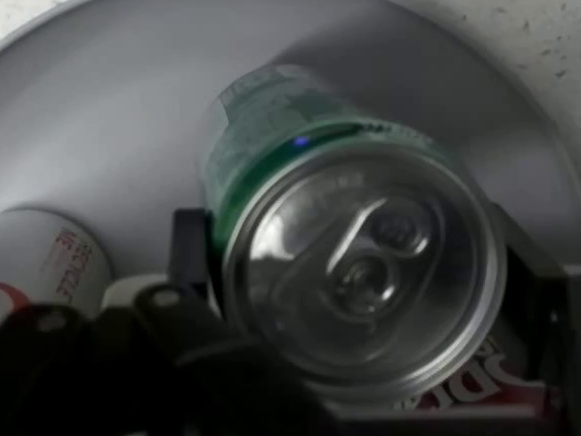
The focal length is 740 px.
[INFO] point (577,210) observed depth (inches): 10.7
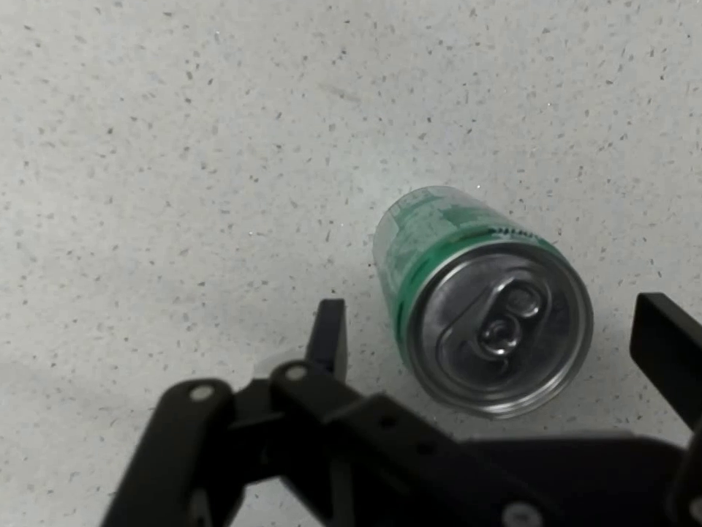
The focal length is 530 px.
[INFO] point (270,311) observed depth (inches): 10.0
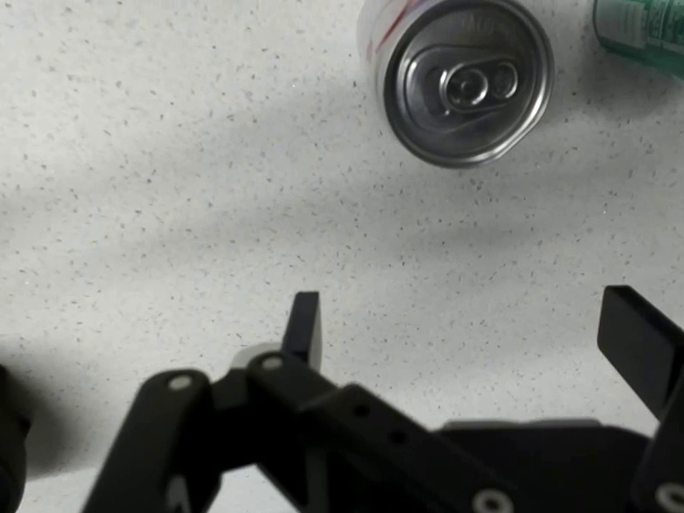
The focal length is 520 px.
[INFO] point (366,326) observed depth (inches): 13.5
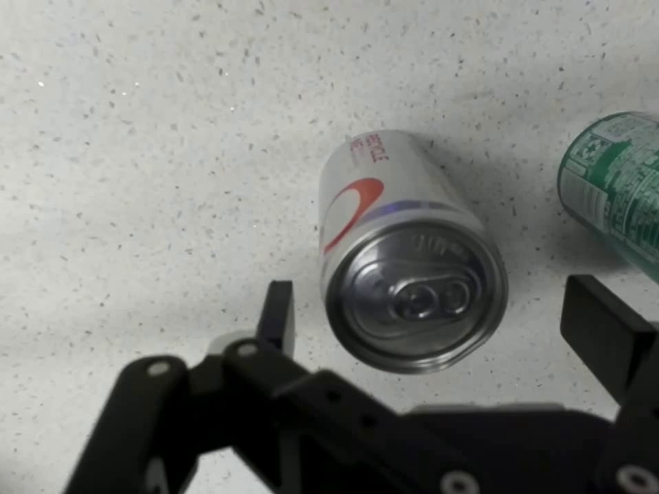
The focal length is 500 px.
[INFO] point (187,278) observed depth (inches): 10.2
